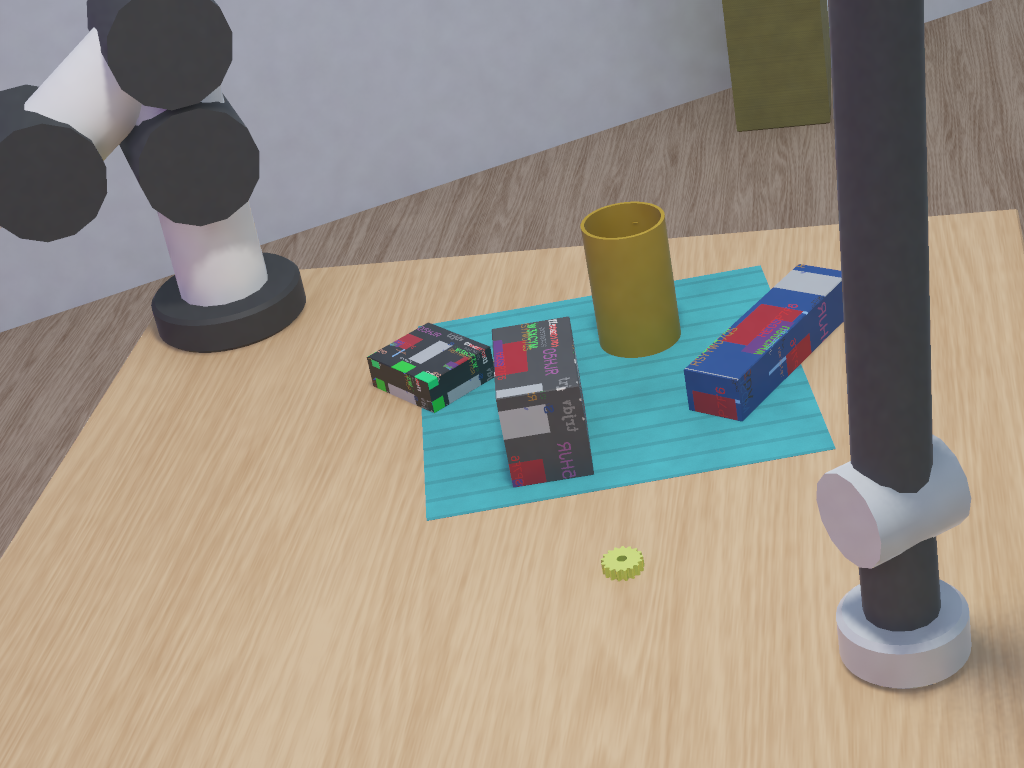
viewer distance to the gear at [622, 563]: 1.3 meters.
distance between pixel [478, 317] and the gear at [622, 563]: 0.4 meters.
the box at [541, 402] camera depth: 1.4 meters.
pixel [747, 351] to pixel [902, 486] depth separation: 0.4 meters.
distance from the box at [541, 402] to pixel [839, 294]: 0.3 meters.
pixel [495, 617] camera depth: 1.3 meters.
